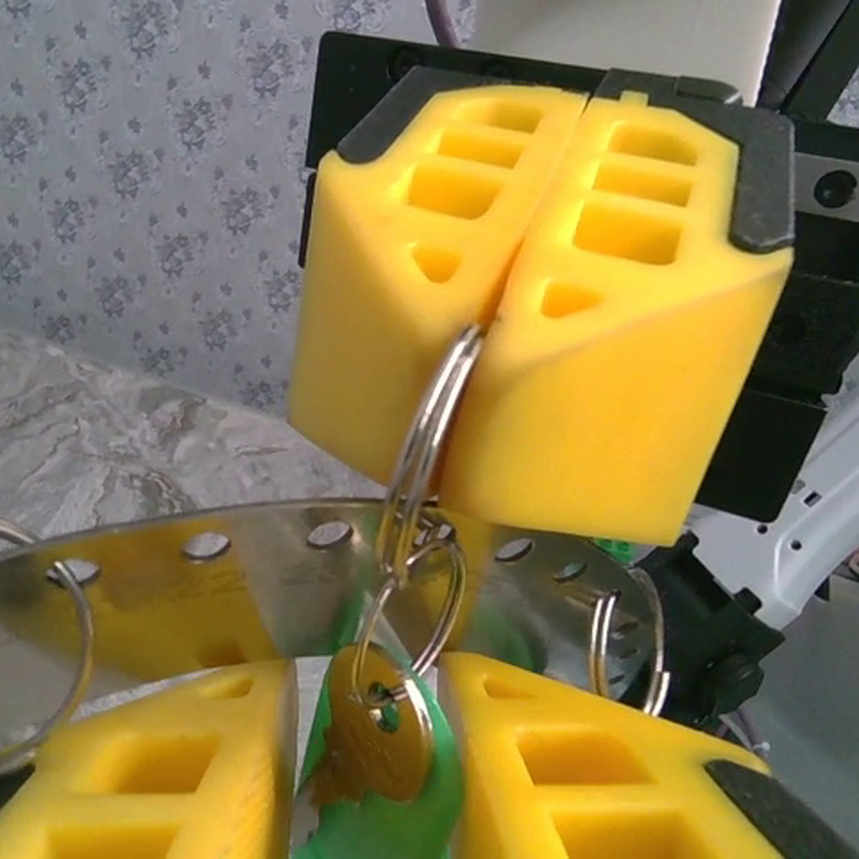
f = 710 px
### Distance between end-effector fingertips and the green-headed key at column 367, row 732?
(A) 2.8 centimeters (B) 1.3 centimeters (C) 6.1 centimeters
B

